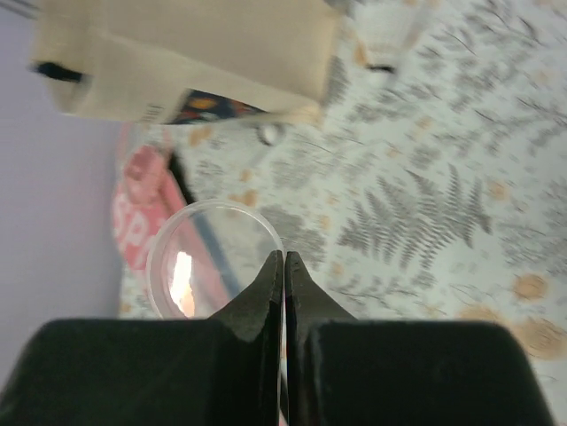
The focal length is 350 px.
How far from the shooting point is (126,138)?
2.616 feet

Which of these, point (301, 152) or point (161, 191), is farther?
point (161, 191)

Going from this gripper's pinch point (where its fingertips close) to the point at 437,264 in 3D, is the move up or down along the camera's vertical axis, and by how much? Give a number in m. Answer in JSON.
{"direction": "down", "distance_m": 0.024}

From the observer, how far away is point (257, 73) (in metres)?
0.360

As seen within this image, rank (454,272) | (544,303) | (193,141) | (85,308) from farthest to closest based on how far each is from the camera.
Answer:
1. (85,308)
2. (193,141)
3. (454,272)
4. (544,303)

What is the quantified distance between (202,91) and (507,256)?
33.6cm

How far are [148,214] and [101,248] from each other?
0.662 feet

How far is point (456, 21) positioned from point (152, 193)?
55.9 cm

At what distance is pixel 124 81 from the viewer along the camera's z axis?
0.317 meters

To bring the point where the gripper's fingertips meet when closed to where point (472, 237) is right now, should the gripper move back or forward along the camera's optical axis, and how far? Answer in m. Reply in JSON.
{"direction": "forward", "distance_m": 0.152}

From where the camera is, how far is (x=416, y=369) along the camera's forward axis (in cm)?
3.1

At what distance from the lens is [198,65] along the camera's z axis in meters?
0.324

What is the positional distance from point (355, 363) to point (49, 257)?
2.834ft

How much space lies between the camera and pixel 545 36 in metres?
0.279

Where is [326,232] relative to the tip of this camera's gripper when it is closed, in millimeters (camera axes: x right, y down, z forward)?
(48, -1, 261)

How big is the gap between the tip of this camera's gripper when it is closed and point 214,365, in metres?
0.117

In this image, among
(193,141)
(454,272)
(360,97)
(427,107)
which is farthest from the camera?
(193,141)

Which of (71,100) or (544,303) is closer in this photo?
(544,303)

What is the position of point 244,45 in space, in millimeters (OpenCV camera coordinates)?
(-43, -172, 348)

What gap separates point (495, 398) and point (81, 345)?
37 millimetres

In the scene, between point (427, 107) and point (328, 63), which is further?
point (328, 63)

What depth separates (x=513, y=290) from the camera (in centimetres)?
27.7

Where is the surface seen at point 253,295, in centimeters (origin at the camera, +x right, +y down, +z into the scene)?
(-0.9, 2.2, 9.6)

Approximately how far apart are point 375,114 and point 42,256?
0.722m

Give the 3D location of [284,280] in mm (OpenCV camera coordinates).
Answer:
(-1, 21, 115)

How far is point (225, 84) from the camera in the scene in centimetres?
36.6

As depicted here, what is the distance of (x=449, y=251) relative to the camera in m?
0.313
